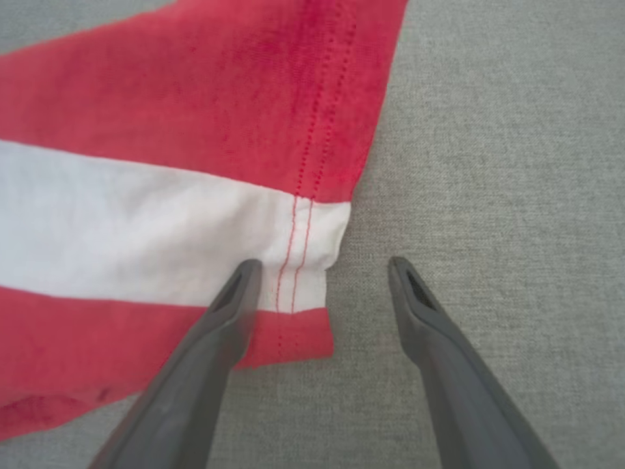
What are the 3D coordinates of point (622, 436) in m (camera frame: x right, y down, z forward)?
(0.097, 0.063, 0.083)

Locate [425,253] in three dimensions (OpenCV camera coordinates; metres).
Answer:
(0.041, 0.007, 0.112)

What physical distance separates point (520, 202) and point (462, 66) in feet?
0.23

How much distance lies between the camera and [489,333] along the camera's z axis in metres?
0.10

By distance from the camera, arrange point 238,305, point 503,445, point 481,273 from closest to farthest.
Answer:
point 503,445 → point 238,305 → point 481,273

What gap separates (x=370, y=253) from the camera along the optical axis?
11.5 centimetres

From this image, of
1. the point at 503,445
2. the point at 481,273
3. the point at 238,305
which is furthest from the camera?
the point at 481,273

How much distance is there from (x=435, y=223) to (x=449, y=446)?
76 mm

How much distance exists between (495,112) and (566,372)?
0.10 meters

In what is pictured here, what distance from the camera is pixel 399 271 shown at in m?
0.10

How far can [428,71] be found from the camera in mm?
144

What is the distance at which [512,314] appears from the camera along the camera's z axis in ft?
0.33

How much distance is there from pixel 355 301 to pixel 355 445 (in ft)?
0.15

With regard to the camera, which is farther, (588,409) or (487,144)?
(487,144)

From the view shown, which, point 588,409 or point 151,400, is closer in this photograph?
point 151,400

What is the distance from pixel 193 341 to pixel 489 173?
0.12m

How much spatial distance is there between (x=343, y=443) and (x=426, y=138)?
0.12m

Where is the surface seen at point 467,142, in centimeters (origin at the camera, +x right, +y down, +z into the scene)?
(6.2, -3.7, 12.6)

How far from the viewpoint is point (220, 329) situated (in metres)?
0.08

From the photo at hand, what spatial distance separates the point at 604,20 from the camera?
15.0cm

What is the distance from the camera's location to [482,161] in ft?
0.40

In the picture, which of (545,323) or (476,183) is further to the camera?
(476,183)

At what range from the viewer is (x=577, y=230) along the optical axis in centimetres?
10.7
